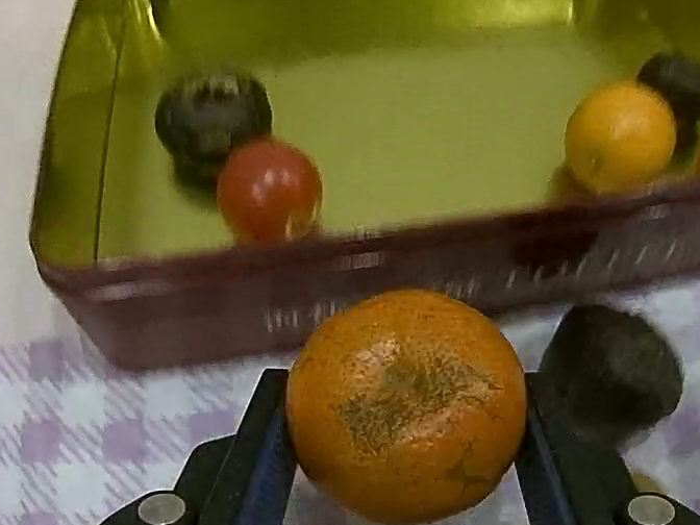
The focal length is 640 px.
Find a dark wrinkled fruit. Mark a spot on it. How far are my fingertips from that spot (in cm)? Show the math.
Where the fingertips would meet: at (401, 385), depth ~ 13.1 cm
Dark wrinkled fruit: at (218, 110), depth ~ 19.3 cm
Ahead = object depth - fingertip depth = 19.3 - 13.1 = 6.2 cm
Right of the fingertips ~ -5.7 cm
Down from the fingertips ~ -6.8 cm
Straight-line distance = sqrt(ahead**2 + right**2 + down**2) = sqrt(6.2**2 + (-5.7)**2 + (-6.8)**2) = 10.8 cm
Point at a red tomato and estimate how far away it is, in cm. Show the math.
Pixel: (270, 190)
Edge pixels: (216, 190), (321, 190)
Size in the image = 321 - 216 = 105 px
Physical size ~ 3.0 cm
Distance from the camera = focal length * physical size / size in the image = 640 * 3.0 / 105 = 18.3 cm
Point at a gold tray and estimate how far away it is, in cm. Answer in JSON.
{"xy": [426, 30], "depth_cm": 25.7}
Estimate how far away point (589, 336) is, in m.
0.15
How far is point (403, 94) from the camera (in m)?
0.23
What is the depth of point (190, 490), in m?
0.08
